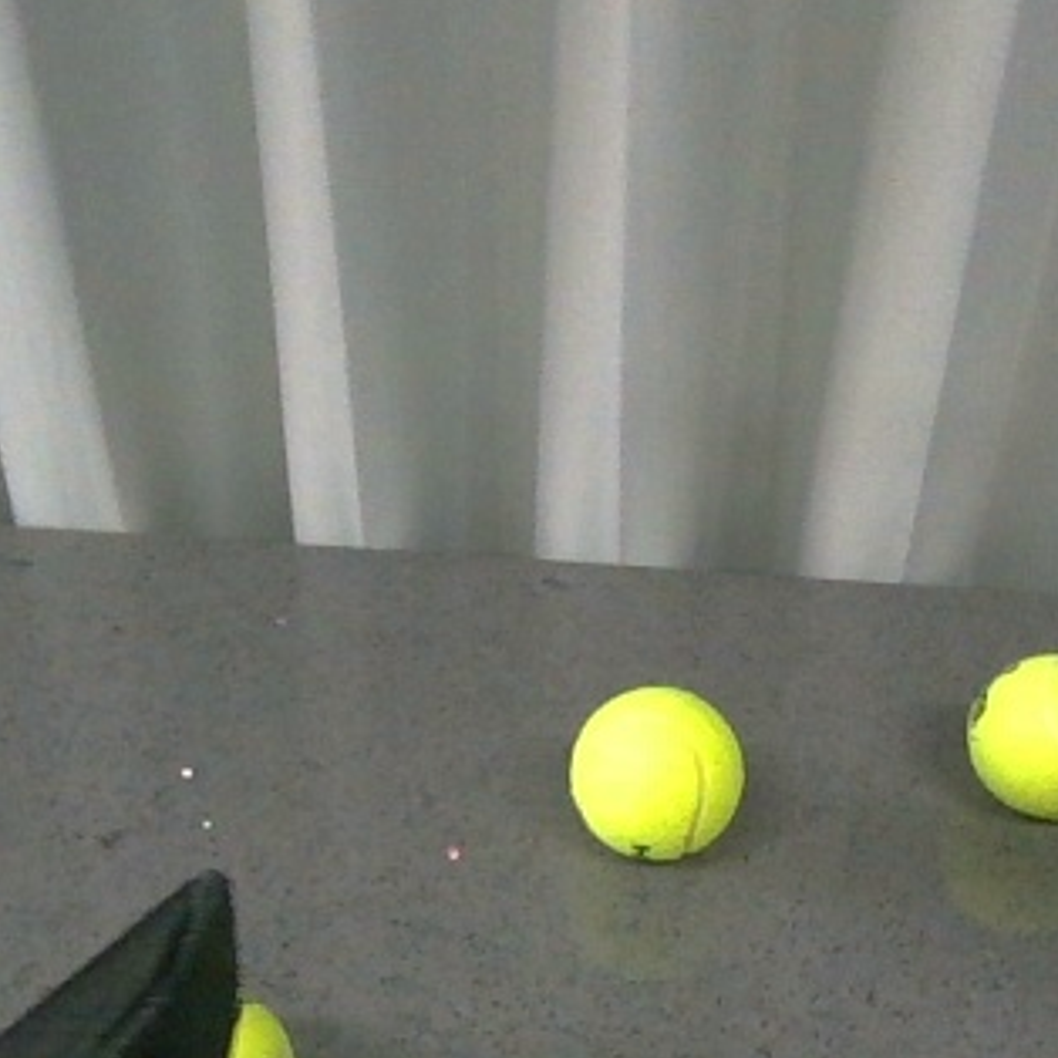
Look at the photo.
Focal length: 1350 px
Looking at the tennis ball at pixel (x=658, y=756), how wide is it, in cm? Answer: It measures about 6.6 centimeters.
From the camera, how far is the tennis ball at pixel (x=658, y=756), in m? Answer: Approximately 0.505 meters.
